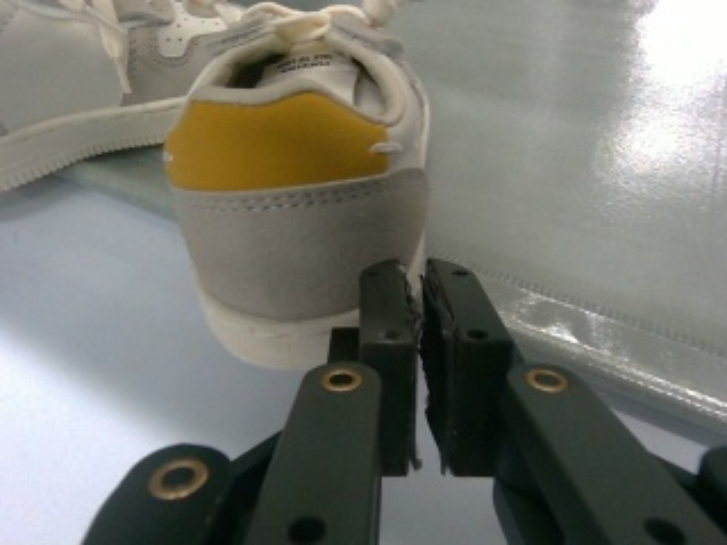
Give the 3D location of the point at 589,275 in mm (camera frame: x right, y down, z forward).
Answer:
(74, 1, 159)

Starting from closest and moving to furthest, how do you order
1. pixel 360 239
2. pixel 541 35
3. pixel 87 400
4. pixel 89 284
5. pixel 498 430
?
pixel 498 430, pixel 360 239, pixel 87 400, pixel 89 284, pixel 541 35

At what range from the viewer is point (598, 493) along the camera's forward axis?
0.047 metres

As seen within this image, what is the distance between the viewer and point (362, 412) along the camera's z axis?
61 mm

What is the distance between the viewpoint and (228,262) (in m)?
0.095

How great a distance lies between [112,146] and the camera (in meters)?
0.205

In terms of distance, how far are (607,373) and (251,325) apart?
0.099m

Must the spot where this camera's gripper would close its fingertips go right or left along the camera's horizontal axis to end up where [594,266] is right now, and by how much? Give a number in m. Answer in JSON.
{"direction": "right", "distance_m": 0.065}

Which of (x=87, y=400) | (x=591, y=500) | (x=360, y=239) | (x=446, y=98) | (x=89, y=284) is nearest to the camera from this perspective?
(x=591, y=500)

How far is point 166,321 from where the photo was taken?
0.165 m

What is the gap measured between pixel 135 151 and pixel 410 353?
0.191m

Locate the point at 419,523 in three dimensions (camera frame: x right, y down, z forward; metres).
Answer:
(0.014, 0.062, 0.121)

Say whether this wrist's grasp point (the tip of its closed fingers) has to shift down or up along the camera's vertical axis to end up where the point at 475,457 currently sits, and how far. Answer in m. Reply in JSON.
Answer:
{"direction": "down", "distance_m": 0.022}

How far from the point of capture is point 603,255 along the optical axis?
0.163 metres

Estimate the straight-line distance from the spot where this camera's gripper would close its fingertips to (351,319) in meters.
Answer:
0.018

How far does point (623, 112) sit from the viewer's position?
0.206m

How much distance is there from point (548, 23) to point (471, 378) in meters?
0.246

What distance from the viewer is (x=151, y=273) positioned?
0.178 meters

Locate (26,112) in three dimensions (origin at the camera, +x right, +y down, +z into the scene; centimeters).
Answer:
(-12.1, -5.8, 17.9)

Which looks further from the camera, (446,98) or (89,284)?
(446,98)

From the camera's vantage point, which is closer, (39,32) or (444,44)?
(39,32)

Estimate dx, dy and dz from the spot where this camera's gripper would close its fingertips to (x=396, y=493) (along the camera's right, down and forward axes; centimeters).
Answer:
(-0.2, 5.0, 1.3)

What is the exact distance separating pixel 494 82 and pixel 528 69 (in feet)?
0.064

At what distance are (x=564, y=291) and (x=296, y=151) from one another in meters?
0.107

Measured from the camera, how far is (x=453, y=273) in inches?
3.71
